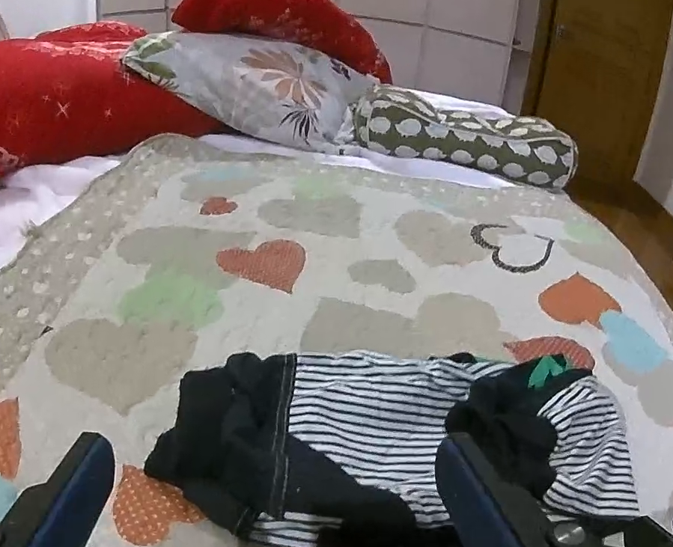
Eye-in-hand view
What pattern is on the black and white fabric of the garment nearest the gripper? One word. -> Stripes
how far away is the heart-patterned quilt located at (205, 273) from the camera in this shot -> ~443 mm
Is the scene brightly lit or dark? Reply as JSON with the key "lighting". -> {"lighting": "bright"}
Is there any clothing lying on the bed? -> Yes, there is clothing lying on the bed.
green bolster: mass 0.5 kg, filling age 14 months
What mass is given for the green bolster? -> 0.5 kg
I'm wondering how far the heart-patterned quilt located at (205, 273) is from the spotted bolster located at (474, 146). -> ~555 mm
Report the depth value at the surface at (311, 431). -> ~266 mm
